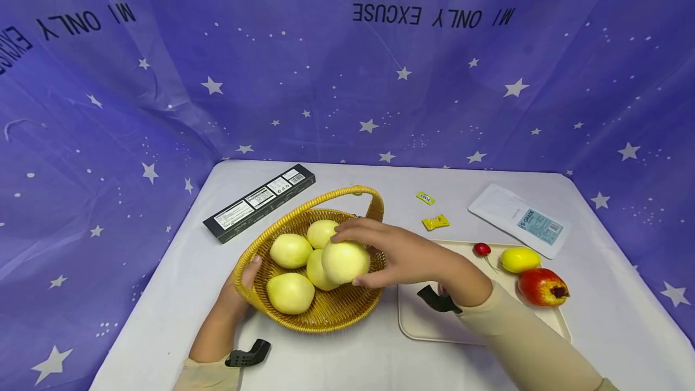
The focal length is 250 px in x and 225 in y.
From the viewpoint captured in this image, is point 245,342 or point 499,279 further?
point 499,279

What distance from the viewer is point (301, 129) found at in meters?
0.645

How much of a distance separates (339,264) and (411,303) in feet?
0.723

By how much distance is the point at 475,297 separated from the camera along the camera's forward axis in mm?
317

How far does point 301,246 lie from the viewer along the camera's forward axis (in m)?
0.495

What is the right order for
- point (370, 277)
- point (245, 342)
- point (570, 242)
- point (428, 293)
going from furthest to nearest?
point (570, 242) > point (245, 342) > point (428, 293) > point (370, 277)

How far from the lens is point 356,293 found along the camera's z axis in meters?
0.497

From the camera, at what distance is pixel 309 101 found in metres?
0.586

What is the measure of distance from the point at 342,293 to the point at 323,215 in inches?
6.80

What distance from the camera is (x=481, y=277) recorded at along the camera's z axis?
1.067ft

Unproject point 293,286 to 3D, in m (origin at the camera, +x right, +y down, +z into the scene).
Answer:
(-0.094, 0.172, 0.433)

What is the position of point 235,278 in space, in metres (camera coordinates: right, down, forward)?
(-0.136, 0.110, 0.306)

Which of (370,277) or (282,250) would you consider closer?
(370,277)

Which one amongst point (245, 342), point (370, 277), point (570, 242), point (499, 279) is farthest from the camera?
point (570, 242)

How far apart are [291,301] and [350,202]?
0.298m

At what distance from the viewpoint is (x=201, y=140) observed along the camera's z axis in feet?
2.119

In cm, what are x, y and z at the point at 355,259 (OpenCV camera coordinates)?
(1.0, 10.0, 35.6)

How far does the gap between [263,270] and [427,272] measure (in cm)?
32.4

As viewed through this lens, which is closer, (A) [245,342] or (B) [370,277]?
(B) [370,277]

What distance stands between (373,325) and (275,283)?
19.9cm

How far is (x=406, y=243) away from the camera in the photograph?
1.094ft

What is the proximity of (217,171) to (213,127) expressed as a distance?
14.8cm

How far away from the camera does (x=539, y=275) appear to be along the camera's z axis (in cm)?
46.7
